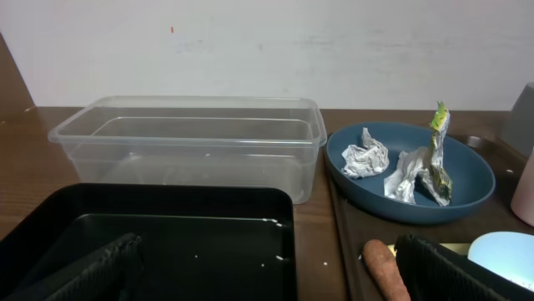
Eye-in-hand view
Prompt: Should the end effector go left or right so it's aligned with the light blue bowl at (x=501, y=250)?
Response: I'm going with right.

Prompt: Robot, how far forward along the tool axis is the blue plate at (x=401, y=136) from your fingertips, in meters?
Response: The blue plate at (x=401, y=136) is 0.330m ahead.

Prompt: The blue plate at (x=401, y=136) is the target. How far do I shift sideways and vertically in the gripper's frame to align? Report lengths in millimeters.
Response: The gripper should go 213mm right and 98mm down.

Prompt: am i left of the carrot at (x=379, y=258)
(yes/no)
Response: yes

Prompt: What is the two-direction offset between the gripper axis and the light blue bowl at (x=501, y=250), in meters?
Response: Move the gripper 0.209m right and 0.114m down.

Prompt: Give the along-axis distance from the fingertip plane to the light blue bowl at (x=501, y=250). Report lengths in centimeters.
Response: Around 10.7cm to go.

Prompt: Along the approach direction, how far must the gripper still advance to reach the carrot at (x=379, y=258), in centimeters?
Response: Roughly 10.9cm ahead of the tips.

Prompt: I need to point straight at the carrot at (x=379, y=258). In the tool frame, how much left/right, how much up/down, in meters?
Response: Move 0.102m right and 0.127m down.

